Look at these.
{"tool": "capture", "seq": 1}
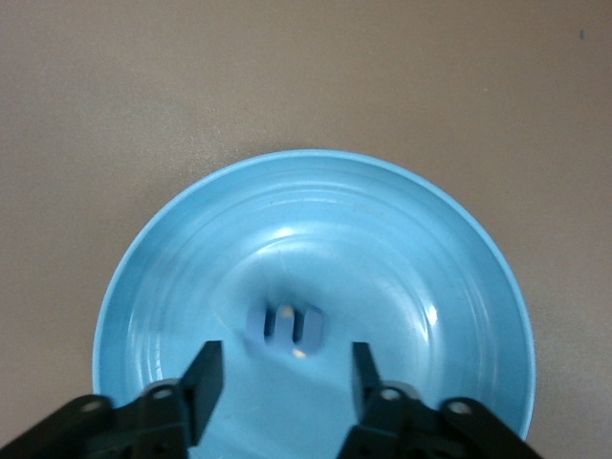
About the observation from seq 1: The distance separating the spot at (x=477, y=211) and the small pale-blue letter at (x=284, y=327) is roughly 114 mm.
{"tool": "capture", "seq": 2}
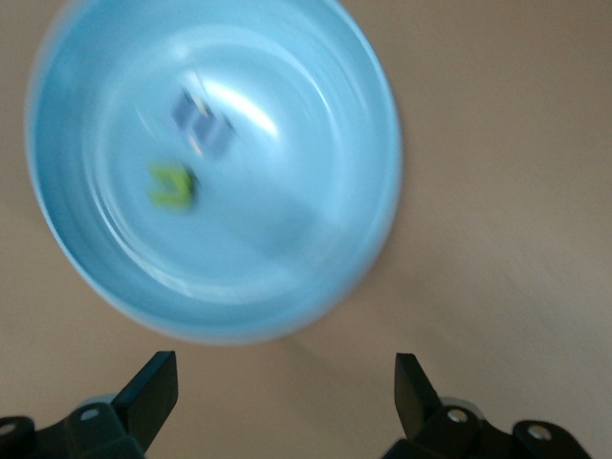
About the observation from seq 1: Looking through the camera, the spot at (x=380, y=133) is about 189 mm away.
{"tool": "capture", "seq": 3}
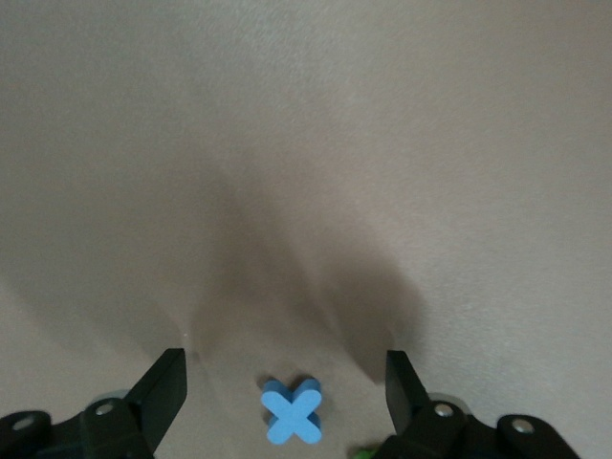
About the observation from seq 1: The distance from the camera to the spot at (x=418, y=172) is 190 mm.
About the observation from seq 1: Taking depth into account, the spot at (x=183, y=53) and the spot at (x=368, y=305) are 159 mm apart.
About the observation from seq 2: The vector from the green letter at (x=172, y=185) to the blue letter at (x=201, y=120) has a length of 40 mm.
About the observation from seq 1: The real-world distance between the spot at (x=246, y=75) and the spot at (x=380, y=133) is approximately 75 mm.
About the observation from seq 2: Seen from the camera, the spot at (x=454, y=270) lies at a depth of 214 mm.
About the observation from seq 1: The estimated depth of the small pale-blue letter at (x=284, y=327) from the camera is 181 mm.
